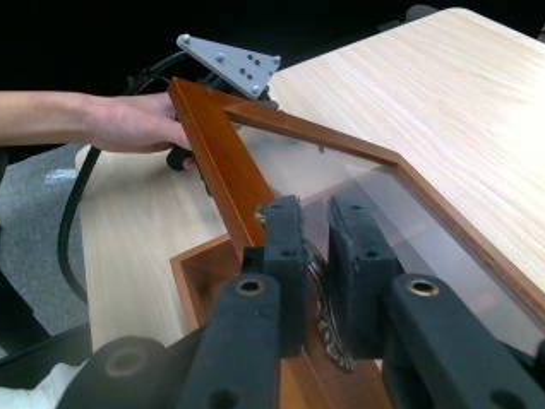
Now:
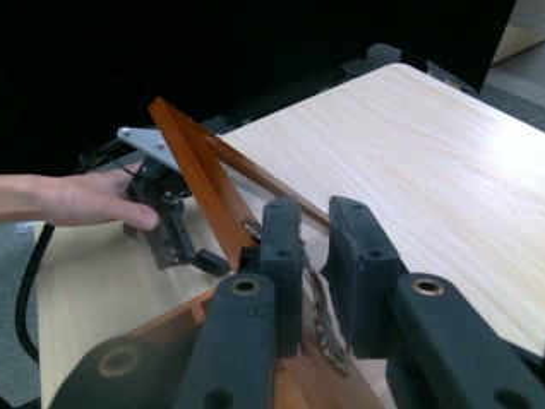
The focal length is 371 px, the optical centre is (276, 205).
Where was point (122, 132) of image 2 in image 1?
[182, 39]
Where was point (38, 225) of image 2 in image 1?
[81, 153]
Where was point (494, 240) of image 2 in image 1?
out of view
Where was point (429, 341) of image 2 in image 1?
on the gripper
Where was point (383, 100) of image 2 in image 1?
[440, 44]
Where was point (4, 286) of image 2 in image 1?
[34, 233]
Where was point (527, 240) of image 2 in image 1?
out of view
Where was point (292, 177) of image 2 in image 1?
[343, 117]
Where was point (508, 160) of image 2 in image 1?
out of view
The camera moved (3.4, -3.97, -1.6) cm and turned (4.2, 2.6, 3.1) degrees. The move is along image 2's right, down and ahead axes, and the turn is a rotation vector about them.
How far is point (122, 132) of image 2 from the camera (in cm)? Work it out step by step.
Same point in image 1: (182, 39)
Lens distortion: small
Without the rotation = (182, 39) rotated by (-4.2, -2.6, -3.1) degrees = (159, 74)
Shift in y = 74 - 132 = -58 px
Pixels from centre = 74 - 205 = -131 px
Depth = (focal length × move down - pixels from centre × move ahead) / shift = (371 × (-3.97) - (-131) × (-1.6)) / (-58) = (-1472.87 - 209.6) / (-58) = -1682.47 / (-58) = 29.0 cm
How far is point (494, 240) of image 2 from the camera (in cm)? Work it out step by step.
Same point in image 1: out of view, so can't triangulate
Estimated depth ≈ 35.2 cm
